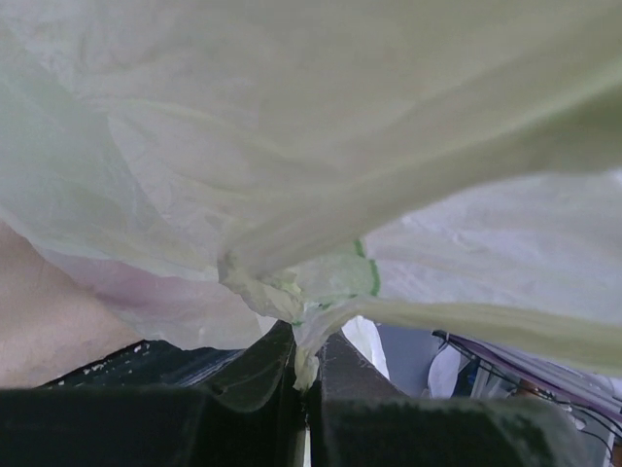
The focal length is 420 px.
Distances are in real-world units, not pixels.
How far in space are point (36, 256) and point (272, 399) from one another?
280 millimetres

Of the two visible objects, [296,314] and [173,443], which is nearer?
[173,443]

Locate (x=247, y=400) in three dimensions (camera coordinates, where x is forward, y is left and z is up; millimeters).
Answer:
(63, 10, -25)

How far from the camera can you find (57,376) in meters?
0.322

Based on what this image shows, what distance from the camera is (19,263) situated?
0.278 metres

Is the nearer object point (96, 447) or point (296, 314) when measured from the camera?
point (96, 447)

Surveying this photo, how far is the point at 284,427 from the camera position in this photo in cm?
7.6

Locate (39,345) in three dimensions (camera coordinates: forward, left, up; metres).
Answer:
(0.304, 0.192, -0.080)

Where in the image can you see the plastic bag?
(326, 174)

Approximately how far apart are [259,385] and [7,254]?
26.9cm

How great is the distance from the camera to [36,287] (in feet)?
0.952

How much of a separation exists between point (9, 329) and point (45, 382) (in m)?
0.055

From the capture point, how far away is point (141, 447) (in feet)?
0.102

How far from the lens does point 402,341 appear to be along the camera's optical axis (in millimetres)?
791

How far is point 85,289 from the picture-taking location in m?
0.315

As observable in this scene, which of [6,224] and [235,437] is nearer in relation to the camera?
[235,437]

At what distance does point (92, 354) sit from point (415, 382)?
74.9 cm

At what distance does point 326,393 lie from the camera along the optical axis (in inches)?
2.73
